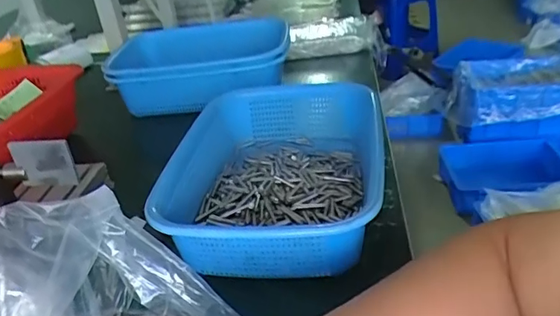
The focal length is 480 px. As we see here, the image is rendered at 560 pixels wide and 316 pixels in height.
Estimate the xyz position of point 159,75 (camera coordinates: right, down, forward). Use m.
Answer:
(-0.184, -0.126, 0.739)

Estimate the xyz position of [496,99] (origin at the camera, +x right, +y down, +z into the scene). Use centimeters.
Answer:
(81.8, -22.1, 182.6)

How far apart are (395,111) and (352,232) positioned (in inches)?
83.58

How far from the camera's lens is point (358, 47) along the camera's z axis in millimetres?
994

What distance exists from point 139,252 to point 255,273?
4.53 inches

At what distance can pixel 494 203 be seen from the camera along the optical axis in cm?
134.7

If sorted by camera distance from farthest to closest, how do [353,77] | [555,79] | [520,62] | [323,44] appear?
[520,62] → [555,79] → [353,77] → [323,44]

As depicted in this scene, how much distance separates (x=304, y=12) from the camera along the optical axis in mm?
1471

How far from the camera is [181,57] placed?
1.246 m

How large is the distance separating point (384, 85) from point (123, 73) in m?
1.986

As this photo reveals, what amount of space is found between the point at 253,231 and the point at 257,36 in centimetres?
76.9

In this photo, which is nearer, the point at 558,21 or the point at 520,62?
the point at 520,62

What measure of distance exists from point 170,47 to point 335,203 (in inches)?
34.53

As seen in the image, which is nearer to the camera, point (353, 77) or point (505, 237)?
point (505, 237)

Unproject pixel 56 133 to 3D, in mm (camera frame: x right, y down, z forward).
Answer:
(-336, -38, 727)

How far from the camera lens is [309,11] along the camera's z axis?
143.7cm

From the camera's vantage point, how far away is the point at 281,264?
0.411m

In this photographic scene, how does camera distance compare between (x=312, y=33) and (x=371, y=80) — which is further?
(x=312, y=33)

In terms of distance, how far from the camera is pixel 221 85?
0.759m

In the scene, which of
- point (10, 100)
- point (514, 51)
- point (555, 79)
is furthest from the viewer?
point (514, 51)

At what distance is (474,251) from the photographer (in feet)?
1.107

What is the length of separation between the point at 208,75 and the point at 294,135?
183mm

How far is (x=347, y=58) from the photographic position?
1.008 meters
